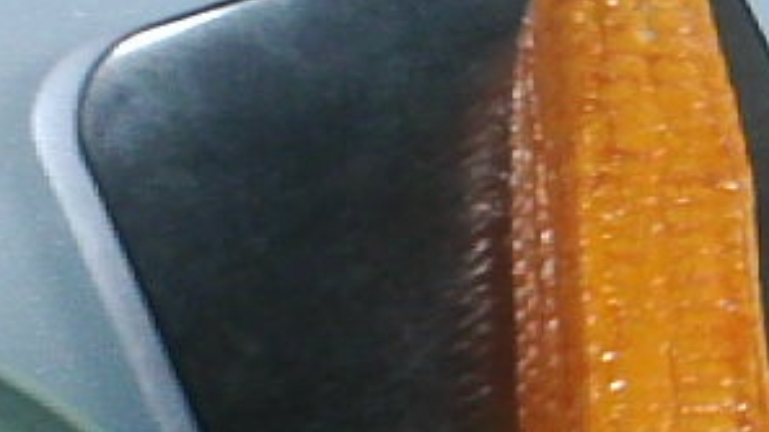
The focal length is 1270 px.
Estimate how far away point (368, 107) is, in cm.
24.0
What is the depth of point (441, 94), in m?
0.24
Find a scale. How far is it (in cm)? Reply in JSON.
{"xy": [278, 161], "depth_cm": 23.4}
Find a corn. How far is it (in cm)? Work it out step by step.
Location: (646, 389)
Endpoints: (516, 312), (758, 292)
Apparent size = √((758 - 516)² + (312 - 292)²) = 243 px
True size ≈ 4.0 cm
Depth = focal length × true size / apparent size = 1270 × 4.0 / 243 = 20.9 cm
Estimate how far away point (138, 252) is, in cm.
22.4
